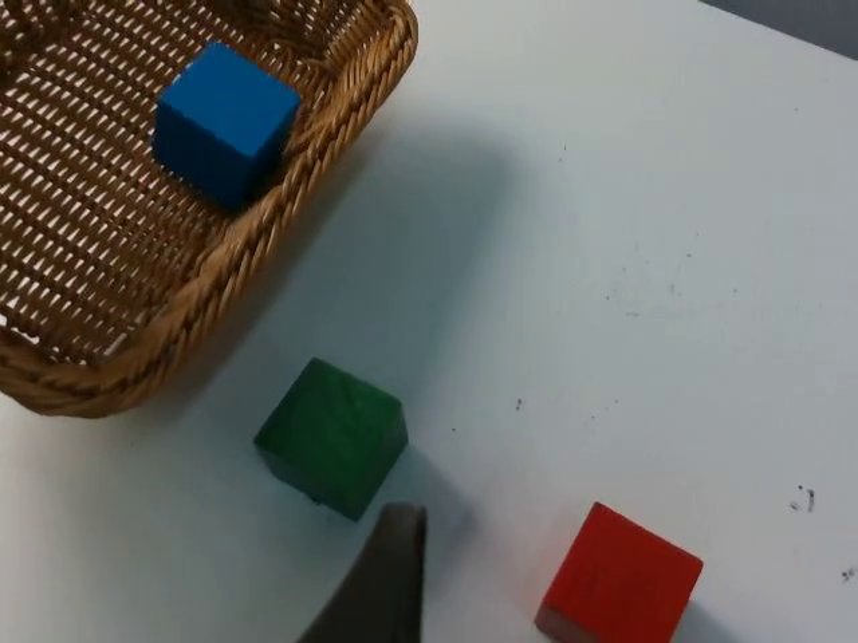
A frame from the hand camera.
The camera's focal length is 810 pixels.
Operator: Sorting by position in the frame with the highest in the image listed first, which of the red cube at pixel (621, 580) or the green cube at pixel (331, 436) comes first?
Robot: the green cube
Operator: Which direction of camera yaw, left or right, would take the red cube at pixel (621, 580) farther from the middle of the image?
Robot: left
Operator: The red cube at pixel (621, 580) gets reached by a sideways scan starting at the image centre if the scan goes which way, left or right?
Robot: right
